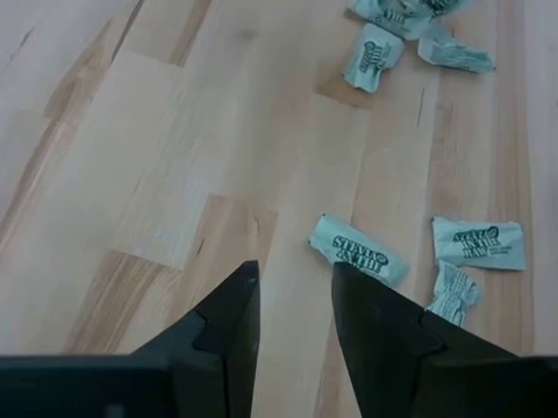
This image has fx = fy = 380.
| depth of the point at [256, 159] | 23.4 cm |
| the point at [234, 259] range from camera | 21.1 cm |
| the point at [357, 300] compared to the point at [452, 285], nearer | the point at [357, 300] |
